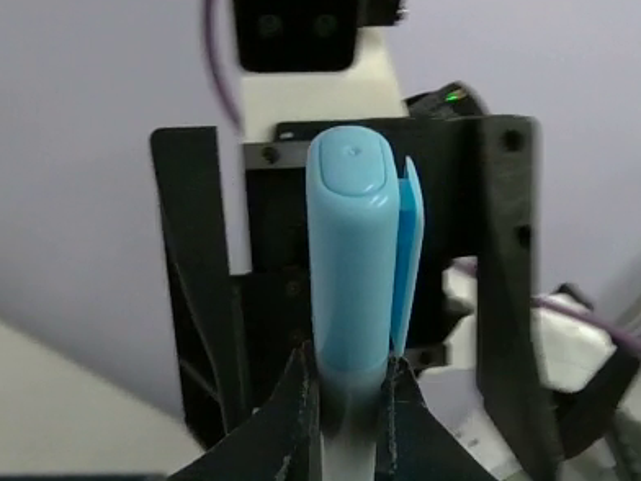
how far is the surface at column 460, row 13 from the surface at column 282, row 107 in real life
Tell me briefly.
Straight line: 0.547 meters.
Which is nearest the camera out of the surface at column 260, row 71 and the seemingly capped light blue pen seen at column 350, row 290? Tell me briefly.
Should be the seemingly capped light blue pen seen at column 350, row 290.
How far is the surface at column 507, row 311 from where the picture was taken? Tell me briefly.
About 0.193 meters.
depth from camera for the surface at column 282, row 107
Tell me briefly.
Depth: 0.237 meters.
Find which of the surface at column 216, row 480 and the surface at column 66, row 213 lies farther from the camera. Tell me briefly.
The surface at column 66, row 213 lies farther out.
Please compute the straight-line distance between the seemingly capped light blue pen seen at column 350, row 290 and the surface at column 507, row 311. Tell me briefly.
About 0.101 meters, straight-line.
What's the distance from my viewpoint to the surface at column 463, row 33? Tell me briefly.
It's roughly 0.725 meters from the lens.
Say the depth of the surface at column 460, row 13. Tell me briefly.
I'd estimate 0.716 meters.
